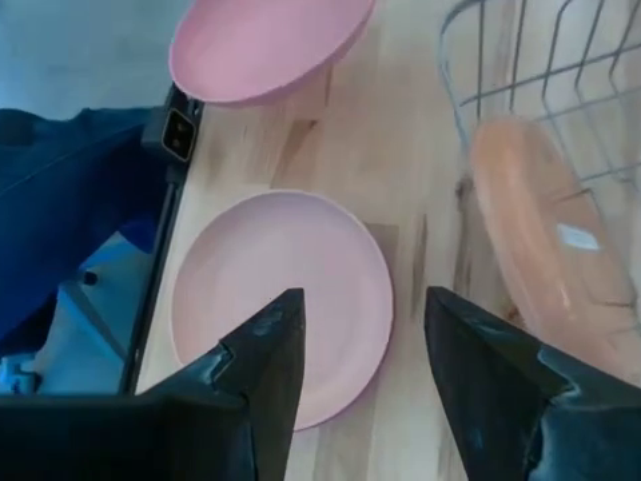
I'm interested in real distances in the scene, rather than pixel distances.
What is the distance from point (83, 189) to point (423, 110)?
1.817 feet

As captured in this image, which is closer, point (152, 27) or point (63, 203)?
point (63, 203)

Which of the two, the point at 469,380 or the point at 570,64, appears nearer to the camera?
the point at 469,380

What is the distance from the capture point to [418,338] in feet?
1.182

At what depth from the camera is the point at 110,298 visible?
1294 mm

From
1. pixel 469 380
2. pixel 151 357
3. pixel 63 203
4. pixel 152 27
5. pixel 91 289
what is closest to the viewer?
pixel 469 380

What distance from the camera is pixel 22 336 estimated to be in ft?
2.495

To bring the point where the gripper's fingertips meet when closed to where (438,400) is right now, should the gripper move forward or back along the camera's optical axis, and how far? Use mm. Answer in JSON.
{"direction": "forward", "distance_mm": 236}

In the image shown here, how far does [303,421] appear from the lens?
342mm

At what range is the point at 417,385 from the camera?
35.2 cm

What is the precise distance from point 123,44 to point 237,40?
1.525 m

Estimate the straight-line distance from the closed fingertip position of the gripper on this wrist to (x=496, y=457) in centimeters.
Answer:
4.4

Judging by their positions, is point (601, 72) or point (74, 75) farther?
point (74, 75)

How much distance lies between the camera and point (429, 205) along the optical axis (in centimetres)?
38.6

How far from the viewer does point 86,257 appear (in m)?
0.773

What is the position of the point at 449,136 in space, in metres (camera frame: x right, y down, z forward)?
(0.118, -0.095, 0.396)

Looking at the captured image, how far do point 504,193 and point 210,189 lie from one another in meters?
0.314

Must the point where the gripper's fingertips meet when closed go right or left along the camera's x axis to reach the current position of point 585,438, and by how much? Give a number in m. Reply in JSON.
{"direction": "right", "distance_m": 0.021}

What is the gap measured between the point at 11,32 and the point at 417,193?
2232mm

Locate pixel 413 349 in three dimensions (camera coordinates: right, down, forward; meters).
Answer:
(0.077, 0.090, 0.359)

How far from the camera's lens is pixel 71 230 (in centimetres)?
70.6

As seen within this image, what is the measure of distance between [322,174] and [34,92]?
181.7cm

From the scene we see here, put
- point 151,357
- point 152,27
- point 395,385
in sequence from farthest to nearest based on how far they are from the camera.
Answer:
point 152,27 > point 151,357 > point 395,385

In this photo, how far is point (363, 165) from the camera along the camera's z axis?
1.350 ft

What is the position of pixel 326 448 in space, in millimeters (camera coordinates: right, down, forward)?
(5, 171, 358)

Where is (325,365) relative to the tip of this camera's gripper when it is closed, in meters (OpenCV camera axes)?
(-0.007, 0.088, 0.263)

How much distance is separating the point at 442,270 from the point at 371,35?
0.833 ft
